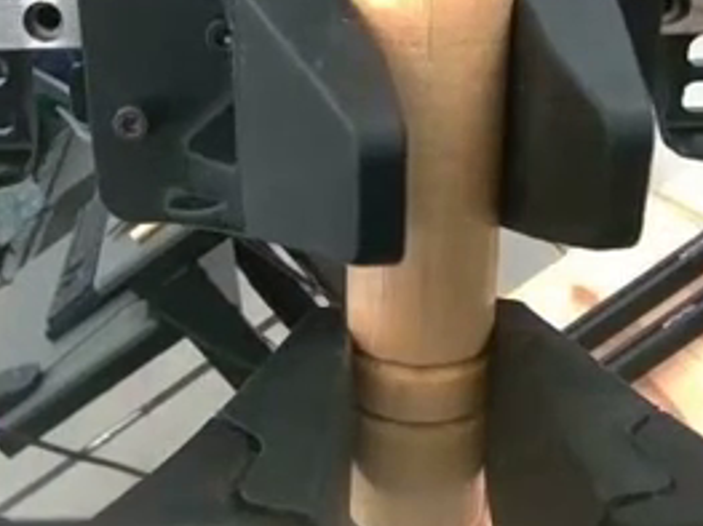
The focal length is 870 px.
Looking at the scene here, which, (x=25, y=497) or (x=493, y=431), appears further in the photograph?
(x=25, y=497)

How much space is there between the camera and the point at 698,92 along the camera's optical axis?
16.3cm

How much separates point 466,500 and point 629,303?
0.624 meters

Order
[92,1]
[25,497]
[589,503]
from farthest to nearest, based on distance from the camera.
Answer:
[25,497] > [92,1] > [589,503]

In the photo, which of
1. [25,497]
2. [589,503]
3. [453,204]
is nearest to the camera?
[589,503]

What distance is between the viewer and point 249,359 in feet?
3.889

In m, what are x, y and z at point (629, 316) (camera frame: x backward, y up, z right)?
(-0.693, -0.041, 0.218)

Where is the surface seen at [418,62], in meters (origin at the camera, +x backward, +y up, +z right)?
(-0.084, 0.020, 0.006)

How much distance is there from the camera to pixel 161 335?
1135mm

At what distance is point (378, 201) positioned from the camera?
0.071 meters

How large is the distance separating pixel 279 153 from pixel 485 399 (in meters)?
0.036

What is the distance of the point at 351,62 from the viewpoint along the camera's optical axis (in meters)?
0.075

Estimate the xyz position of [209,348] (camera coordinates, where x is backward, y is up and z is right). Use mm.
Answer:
(-1165, -113, -191)

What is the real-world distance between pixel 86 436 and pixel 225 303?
2.259 metres

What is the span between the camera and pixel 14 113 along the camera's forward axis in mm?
147

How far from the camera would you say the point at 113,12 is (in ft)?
0.392

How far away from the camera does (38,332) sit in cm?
128.7

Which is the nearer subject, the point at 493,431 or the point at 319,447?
the point at 319,447

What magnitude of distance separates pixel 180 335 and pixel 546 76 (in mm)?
1106

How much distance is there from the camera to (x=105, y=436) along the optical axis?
3064 millimetres

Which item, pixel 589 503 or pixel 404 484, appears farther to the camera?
pixel 404 484
